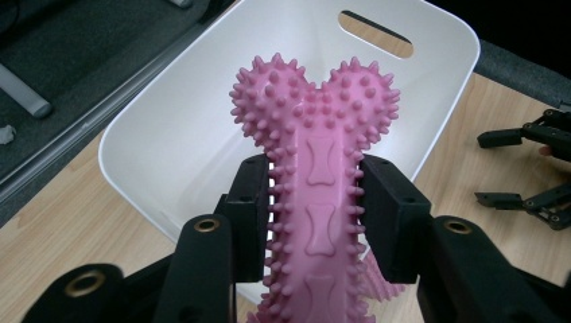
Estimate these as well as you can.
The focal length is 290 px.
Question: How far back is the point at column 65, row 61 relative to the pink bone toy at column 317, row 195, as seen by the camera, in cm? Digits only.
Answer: 112.9

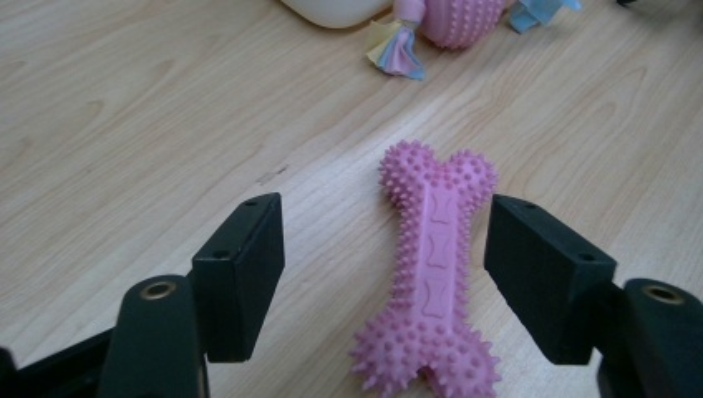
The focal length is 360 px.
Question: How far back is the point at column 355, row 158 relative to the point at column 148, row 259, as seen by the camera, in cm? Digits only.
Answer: 3.2

